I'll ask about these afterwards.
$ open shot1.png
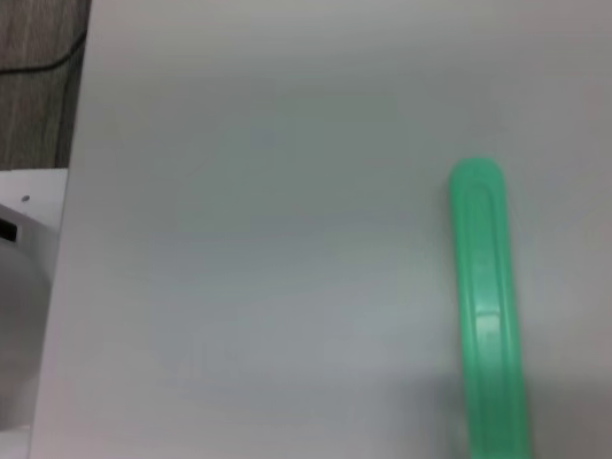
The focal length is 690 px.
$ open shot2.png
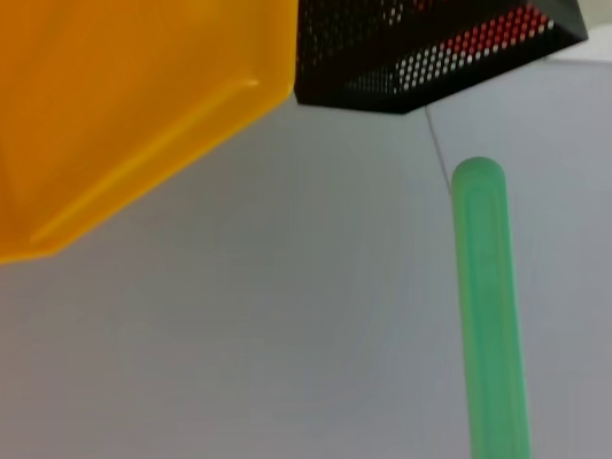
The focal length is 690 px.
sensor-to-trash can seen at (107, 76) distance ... 20.3 cm
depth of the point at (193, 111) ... 16.7 cm
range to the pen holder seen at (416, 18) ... 18.1 cm
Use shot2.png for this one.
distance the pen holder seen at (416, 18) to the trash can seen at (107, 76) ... 9.0 cm
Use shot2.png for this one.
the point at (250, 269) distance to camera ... 41.1 cm
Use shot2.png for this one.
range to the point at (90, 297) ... 34.7 cm
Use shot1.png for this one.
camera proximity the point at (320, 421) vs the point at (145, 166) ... the point at (320, 421)
